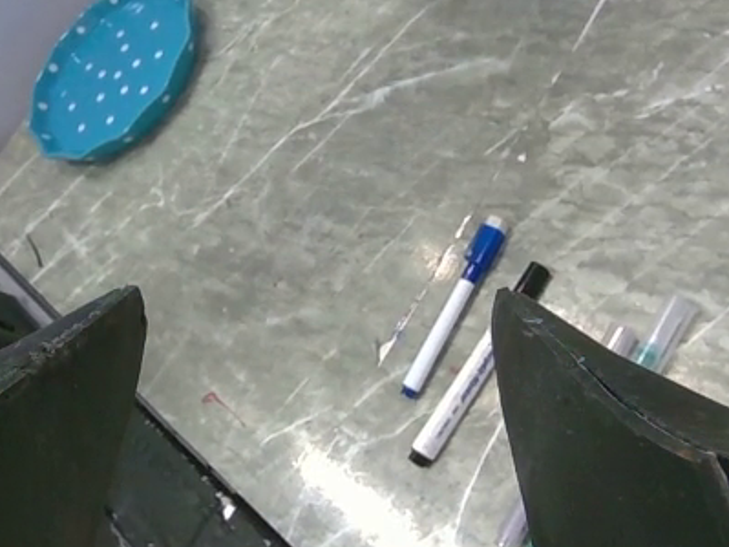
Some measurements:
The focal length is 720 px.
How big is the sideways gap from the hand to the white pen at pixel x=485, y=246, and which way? 8.4 centimeters right.
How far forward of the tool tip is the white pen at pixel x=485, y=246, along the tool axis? 16.2 centimeters.
